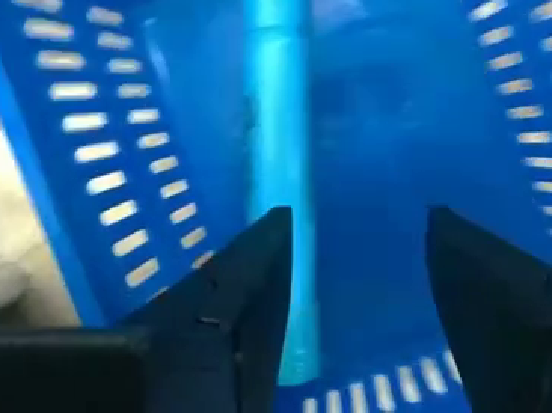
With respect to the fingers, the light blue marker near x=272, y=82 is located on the left.
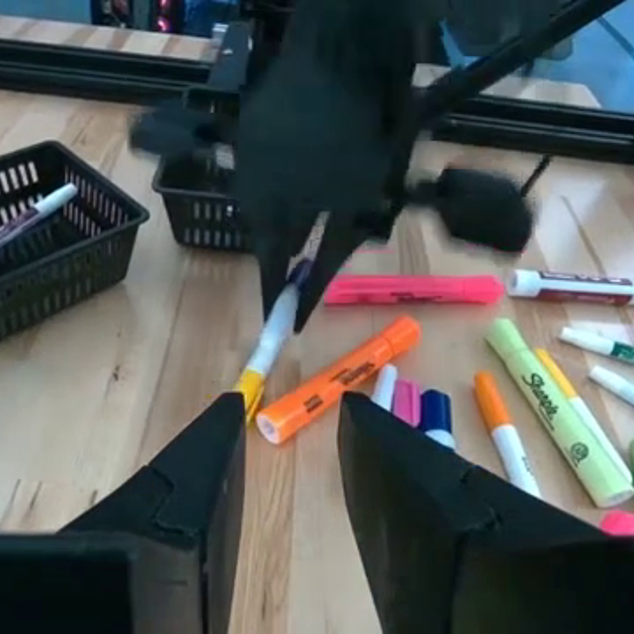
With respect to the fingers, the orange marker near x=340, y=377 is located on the right.
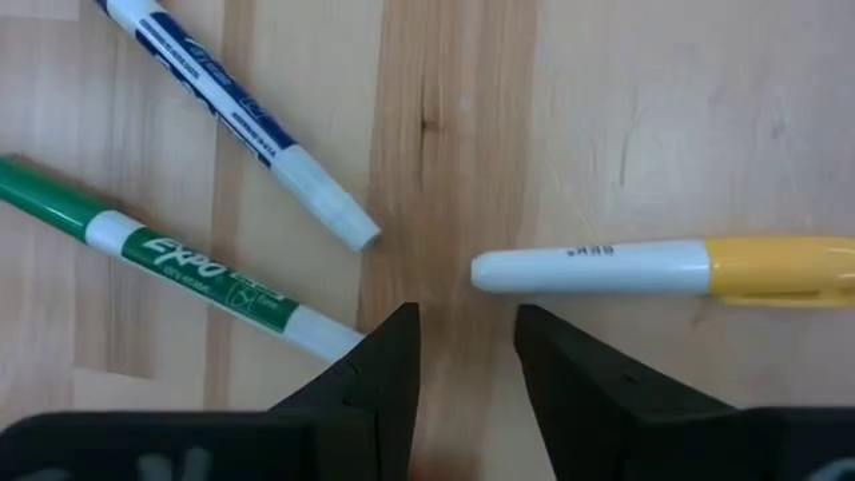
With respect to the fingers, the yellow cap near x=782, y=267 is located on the right.
